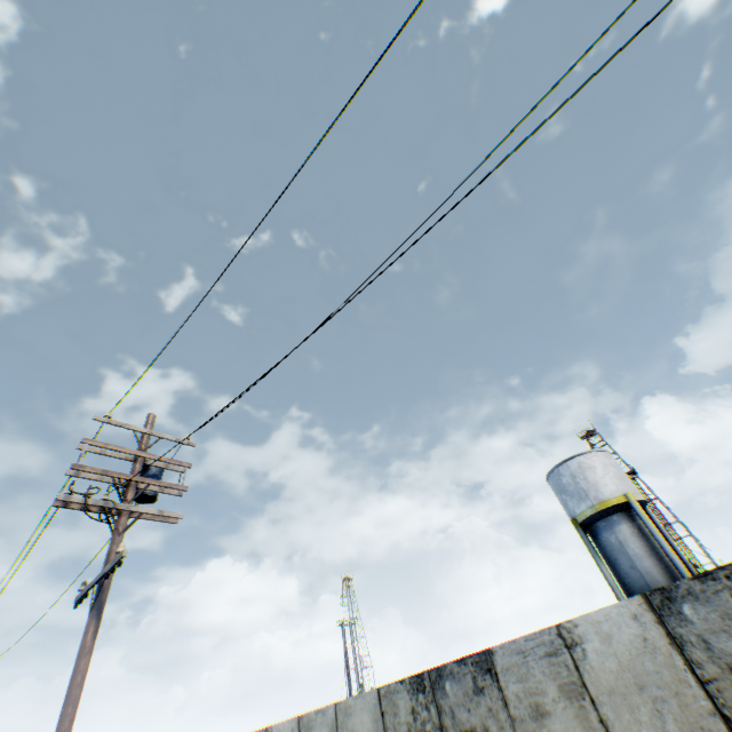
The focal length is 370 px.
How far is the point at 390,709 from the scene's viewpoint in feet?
21.0

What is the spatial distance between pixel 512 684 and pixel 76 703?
654 cm

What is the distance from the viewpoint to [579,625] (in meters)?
5.02

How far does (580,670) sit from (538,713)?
2.80 ft

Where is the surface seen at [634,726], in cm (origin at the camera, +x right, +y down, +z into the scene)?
(314, 422, 429)

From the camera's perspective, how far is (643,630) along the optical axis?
14.9 ft

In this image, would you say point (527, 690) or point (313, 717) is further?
point (313, 717)

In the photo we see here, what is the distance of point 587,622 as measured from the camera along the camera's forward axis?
4969 millimetres

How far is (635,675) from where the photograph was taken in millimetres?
4445

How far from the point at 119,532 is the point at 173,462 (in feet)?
6.24

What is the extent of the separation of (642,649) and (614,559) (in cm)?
1883

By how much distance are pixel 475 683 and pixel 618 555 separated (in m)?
18.4

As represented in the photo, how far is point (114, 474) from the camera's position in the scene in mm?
7855

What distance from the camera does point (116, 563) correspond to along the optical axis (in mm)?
6328

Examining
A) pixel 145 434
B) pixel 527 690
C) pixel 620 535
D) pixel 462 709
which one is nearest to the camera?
pixel 527 690

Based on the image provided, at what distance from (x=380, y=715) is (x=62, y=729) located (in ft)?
16.0

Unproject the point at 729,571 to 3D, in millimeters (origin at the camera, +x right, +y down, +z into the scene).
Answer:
(4213, 2382, 4246)

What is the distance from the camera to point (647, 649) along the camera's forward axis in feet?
14.6

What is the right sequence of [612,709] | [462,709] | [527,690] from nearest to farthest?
[612,709]
[527,690]
[462,709]

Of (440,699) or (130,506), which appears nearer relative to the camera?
(440,699)

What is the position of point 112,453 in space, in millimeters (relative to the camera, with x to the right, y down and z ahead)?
(-5770, 1993, 8336)

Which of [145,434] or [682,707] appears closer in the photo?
[682,707]

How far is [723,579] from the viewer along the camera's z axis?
4250mm
